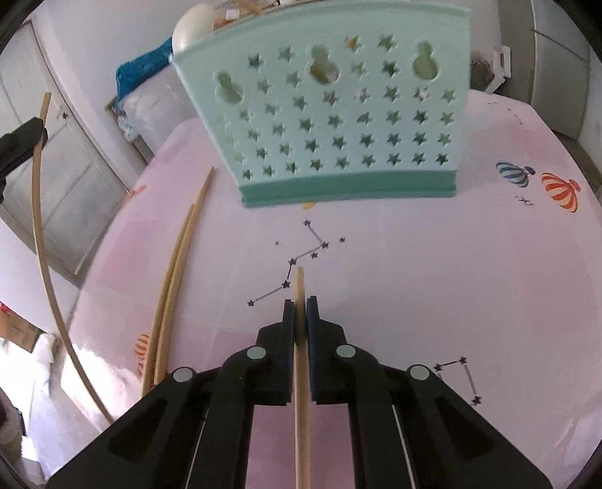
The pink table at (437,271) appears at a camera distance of 130 millimeters.
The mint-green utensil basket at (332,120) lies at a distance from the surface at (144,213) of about 252 millimeters.
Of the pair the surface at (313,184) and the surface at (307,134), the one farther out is the surface at (313,184).
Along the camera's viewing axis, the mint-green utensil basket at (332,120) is 134 millimeters out.
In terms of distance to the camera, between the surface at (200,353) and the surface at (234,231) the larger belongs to the surface at (234,231).
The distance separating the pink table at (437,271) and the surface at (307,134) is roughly 121 millimeters.
